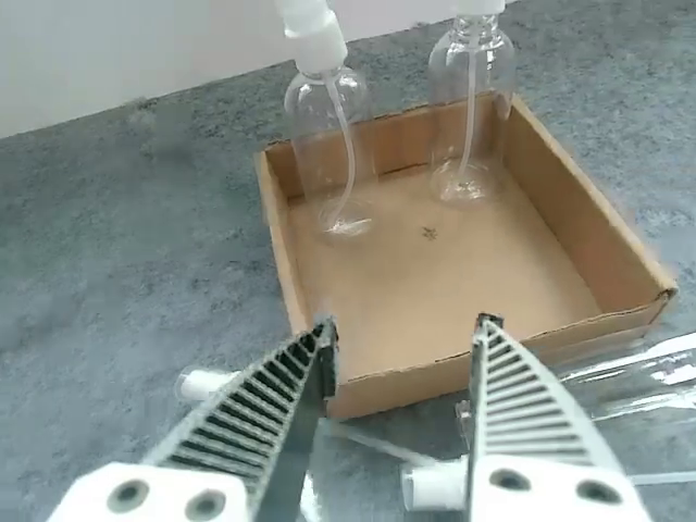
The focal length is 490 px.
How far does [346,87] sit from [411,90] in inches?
6.37

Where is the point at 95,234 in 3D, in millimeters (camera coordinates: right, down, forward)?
(-158, -17, 310)

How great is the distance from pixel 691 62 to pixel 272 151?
308 mm

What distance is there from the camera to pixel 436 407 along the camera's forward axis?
0.714 ft

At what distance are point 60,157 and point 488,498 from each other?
390 millimetres

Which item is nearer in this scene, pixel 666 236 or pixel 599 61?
pixel 666 236

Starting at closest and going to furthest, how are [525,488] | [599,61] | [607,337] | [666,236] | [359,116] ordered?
1. [525,488]
2. [607,337]
3. [359,116]
4. [666,236]
5. [599,61]

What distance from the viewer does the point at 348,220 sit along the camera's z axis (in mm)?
287

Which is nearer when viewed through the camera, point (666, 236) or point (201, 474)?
point (201, 474)

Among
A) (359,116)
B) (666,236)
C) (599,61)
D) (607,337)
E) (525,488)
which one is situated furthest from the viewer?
(599,61)

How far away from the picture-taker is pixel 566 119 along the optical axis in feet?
1.072

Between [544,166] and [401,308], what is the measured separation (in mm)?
108

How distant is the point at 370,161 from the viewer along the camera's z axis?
26.5cm

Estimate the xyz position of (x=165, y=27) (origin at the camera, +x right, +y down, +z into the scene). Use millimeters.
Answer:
(-136, -174, 369)

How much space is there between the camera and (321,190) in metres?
0.263

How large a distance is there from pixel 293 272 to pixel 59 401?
5.14 inches

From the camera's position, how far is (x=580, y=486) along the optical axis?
0.073m

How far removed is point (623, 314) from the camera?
0.642 ft

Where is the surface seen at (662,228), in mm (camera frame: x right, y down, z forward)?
(168, -17, 263)

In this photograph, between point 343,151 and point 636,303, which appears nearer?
point 636,303

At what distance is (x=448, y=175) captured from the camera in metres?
0.291

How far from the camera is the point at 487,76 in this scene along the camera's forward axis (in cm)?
23.3

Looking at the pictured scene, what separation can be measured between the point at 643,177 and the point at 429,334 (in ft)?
0.538
